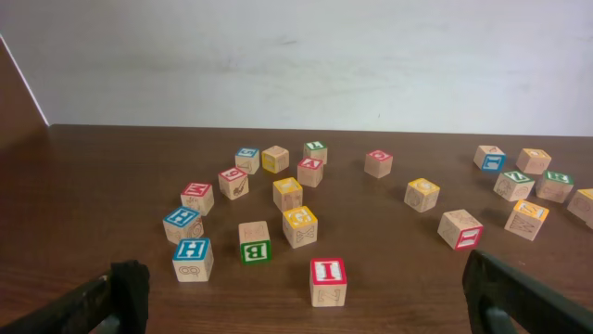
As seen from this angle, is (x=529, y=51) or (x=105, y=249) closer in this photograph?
(x=105, y=249)

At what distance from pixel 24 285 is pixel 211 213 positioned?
0.625 feet

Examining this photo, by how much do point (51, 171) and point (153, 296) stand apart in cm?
34.6

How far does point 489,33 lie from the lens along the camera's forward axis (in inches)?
20.70

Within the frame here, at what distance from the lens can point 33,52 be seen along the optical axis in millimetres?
575

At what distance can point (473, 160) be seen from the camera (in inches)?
20.50

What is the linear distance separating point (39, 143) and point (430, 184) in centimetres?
69.1

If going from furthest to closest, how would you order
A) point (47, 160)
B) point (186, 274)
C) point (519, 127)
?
1. point (519, 127)
2. point (47, 160)
3. point (186, 274)

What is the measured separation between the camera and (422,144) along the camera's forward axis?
0.572 meters

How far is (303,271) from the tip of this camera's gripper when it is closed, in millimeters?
224

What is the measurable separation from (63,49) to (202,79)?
0.883 ft

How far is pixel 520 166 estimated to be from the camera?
1.610 feet

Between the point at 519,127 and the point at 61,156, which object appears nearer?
the point at 61,156

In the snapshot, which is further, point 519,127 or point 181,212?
point 519,127

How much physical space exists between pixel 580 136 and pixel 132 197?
2.756 feet

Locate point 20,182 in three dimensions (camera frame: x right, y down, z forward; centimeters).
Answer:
(-41.8, 2.2, 45.0)

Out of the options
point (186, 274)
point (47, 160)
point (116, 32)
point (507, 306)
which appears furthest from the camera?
point (116, 32)

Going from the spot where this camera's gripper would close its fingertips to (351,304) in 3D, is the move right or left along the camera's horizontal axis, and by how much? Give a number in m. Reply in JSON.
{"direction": "right", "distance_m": 0.051}

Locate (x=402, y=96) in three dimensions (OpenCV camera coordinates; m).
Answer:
(0.206, -0.138, 0.588)

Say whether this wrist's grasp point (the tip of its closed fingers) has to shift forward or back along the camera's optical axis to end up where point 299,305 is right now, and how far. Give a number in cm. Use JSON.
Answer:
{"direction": "forward", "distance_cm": 17.8}

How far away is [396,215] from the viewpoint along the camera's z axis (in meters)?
0.386

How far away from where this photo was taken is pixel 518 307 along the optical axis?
7.0 cm

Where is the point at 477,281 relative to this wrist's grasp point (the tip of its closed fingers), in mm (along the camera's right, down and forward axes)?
(53, -1, -10)

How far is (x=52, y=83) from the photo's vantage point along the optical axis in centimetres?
60.3

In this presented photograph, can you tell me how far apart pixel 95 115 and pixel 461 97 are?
751 millimetres

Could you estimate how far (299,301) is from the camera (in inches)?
10.85

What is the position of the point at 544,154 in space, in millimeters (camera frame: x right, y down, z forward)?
(393, -21, 473)
